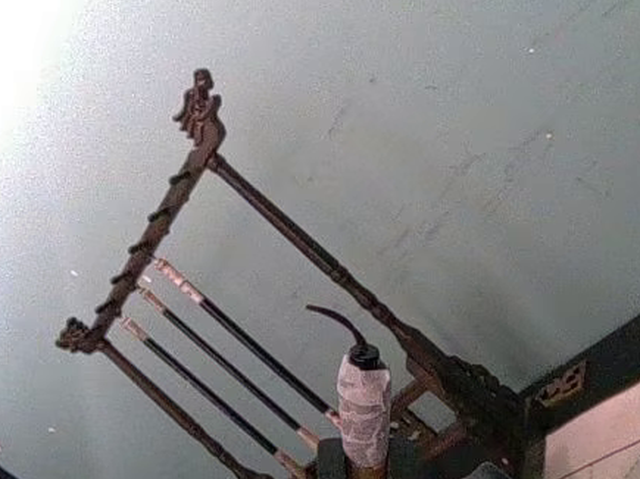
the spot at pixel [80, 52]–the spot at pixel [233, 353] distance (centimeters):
35.1
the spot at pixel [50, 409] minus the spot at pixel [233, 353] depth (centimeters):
21.7
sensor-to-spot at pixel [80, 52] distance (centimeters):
56.9
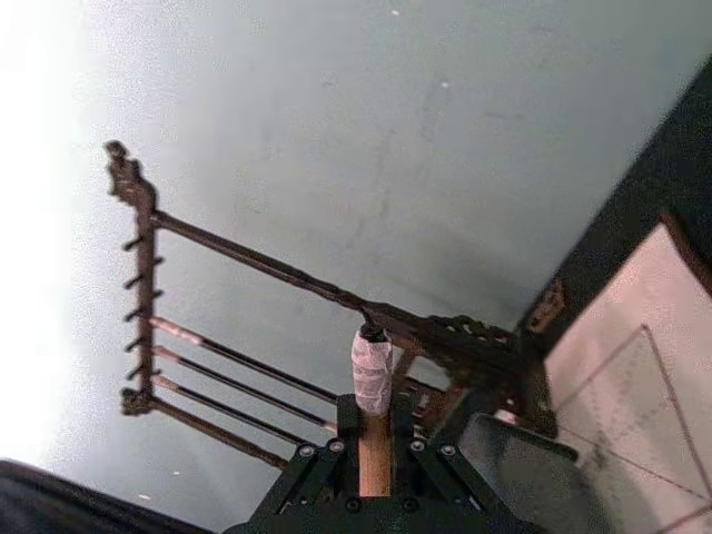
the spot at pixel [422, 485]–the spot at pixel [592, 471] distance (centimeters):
15.5
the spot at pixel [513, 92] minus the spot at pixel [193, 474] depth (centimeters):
-50.7
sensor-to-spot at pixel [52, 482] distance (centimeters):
100.4
